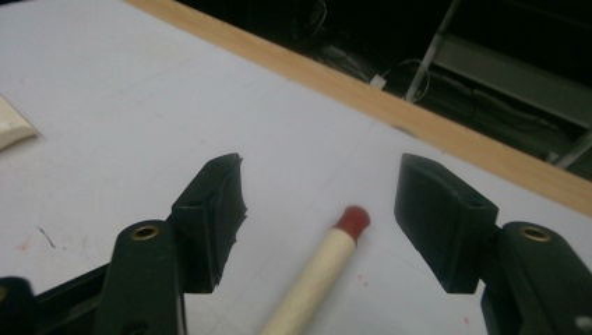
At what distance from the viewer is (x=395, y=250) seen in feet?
0.781

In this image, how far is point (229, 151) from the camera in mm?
285

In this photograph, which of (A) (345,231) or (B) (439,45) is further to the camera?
(B) (439,45)

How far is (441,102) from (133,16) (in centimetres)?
168.3

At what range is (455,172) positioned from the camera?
310mm

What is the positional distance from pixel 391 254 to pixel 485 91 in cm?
185.3

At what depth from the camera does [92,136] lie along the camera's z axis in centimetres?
27.5

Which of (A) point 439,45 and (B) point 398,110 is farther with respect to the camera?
(A) point 439,45

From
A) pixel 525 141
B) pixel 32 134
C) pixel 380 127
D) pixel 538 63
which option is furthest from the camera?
pixel 525 141

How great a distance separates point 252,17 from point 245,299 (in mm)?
1451

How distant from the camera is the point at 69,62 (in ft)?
1.137

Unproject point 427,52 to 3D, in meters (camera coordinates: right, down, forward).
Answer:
(0.624, -0.541, 1.423)

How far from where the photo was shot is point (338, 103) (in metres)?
0.363

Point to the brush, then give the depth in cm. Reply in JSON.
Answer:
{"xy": [317, 268], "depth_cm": 19.9}

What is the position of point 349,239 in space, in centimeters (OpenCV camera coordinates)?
(3.8, 5.1, 21.4)

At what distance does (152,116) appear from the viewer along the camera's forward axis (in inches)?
11.93

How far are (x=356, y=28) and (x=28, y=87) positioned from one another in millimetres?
1800

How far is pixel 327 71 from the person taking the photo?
0.448 metres
